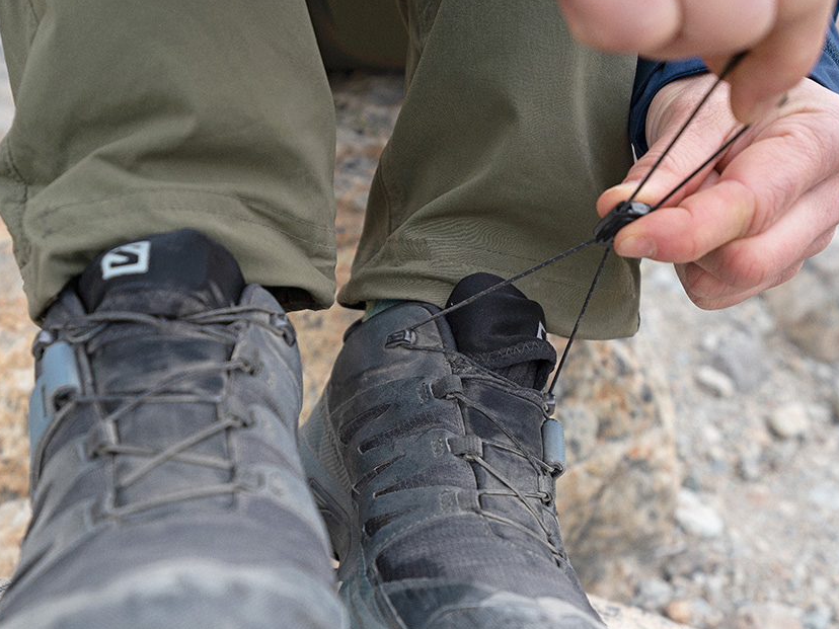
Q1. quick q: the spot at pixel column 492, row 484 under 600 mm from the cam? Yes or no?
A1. Yes

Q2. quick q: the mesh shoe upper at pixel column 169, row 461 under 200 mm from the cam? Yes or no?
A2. No

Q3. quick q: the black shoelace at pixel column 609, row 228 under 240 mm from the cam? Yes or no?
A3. No

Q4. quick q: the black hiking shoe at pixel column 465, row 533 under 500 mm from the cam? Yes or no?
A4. Yes

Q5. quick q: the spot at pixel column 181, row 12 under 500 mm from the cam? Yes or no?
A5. Yes

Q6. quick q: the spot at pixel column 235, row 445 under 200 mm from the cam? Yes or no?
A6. No

